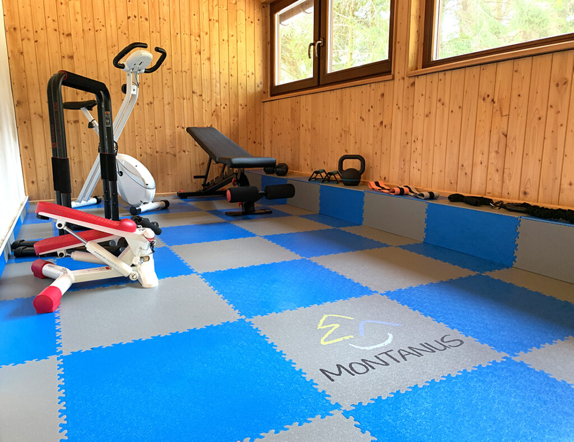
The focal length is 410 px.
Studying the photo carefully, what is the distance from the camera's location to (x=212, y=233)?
3648 millimetres

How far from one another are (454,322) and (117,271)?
1797mm

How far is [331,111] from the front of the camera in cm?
481

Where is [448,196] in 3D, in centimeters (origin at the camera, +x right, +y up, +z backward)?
(132, 20, -333)

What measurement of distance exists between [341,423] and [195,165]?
505cm

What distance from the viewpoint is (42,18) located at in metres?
4.73

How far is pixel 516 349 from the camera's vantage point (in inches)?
66.1

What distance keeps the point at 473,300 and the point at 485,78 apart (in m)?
1.86

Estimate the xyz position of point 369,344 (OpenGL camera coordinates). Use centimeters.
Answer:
(35, -52, -171)

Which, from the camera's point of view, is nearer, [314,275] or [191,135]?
[314,275]

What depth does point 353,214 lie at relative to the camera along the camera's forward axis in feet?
13.5

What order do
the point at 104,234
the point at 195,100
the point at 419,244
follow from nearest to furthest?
1. the point at 104,234
2. the point at 419,244
3. the point at 195,100

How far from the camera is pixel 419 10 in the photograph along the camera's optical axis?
365cm

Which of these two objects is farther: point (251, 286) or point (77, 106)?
point (77, 106)

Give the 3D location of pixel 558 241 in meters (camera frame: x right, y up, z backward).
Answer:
(1.63, -0.12, -2.45)

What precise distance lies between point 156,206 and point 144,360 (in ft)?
10.7

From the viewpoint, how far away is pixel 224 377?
147 cm

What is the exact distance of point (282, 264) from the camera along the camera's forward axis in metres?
2.78

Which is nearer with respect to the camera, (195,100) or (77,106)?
(77,106)

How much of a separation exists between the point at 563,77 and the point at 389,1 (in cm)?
203

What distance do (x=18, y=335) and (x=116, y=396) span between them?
73 cm

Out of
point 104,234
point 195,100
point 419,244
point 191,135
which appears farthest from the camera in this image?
point 195,100

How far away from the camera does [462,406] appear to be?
132 centimetres
